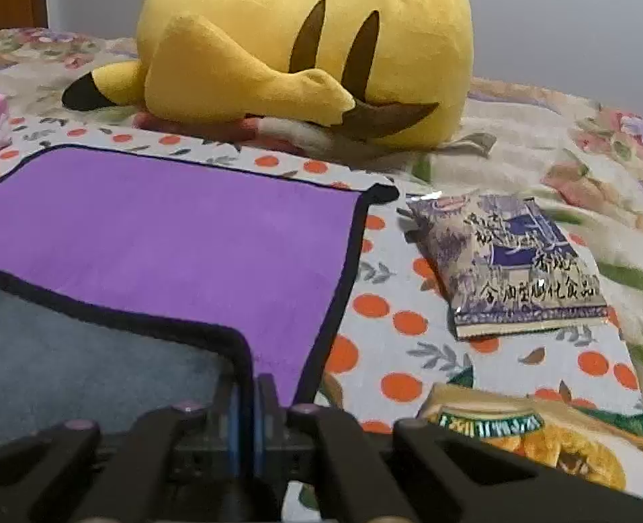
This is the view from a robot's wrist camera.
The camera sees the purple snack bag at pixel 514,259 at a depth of 0.29m.
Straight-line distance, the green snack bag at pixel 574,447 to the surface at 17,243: 0.33m.
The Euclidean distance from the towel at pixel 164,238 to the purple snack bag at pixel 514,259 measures 0.22m.
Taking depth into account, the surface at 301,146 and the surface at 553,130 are 0.39m apart.
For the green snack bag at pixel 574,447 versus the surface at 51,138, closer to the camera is the green snack bag at pixel 574,447.
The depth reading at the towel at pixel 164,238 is 0.31m.
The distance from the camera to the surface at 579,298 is 0.29m.
